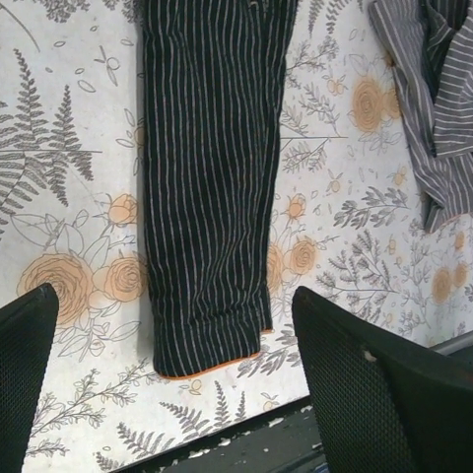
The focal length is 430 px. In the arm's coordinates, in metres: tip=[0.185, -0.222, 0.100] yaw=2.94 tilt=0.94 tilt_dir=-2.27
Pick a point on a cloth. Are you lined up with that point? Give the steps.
Cloth: pixel (216, 41)
Spot straight below the gripper: (81, 263)
Offset right in the image ≈ 0.074 m
Offset up in the image ≈ 0.125 m
Image right, in the arm's axes = (cos(yaw), sin(yaw)) = (cos(2.94), sin(2.94)) = (-0.980, 0.200)
Image up, in the arm's axes = (-sin(yaw), cos(yaw)) = (-0.200, -0.980)
Move = offset right · image right + offset up · image up = 0.074 · (-0.980, 0.200) + 0.125 · (-0.200, -0.980) = (-0.098, -0.108) m
Goal = tip + move = (0.185, -0.222) + (-0.098, -0.108) = (0.087, -0.330) m
Distance to move = √((-0.098)² + (-0.108)²) = 0.146 m
Lined up (within 0.02 m)? 0.146 ≥ 0.02, so no
